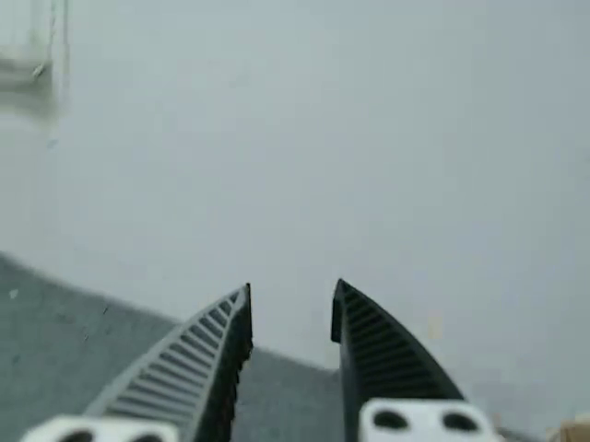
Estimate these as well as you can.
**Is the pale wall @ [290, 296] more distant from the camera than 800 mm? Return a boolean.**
false

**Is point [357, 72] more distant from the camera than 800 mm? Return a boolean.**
false

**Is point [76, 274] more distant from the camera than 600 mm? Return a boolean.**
false

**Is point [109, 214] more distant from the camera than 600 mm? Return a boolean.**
false

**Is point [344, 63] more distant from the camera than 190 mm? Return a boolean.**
true

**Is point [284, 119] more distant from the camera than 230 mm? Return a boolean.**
true

